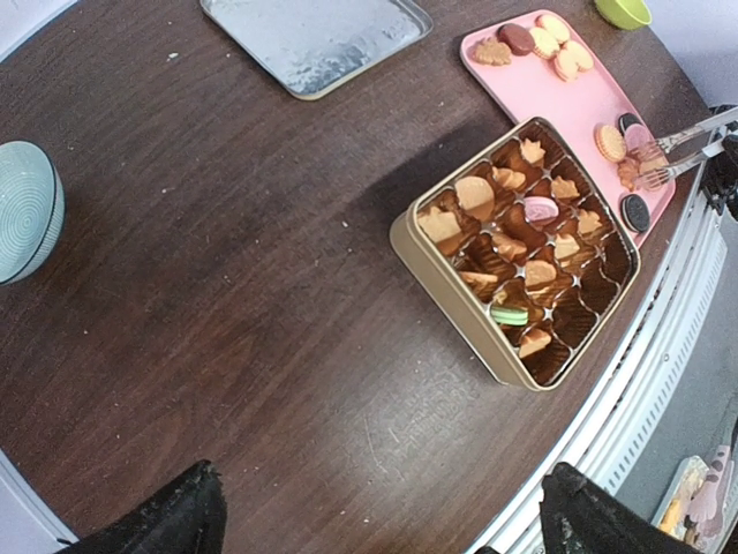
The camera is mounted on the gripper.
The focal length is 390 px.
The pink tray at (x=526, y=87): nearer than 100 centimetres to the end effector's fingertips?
Yes
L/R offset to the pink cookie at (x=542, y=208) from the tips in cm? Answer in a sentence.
That's 13.6 centimetres right.
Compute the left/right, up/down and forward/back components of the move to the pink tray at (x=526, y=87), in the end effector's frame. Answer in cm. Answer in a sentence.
It's 16.1 centimetres right, 13.9 centimetres up and 37.5 centimetres forward.
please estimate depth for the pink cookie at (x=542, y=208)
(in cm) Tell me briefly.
30.8 centimetres, roughly.
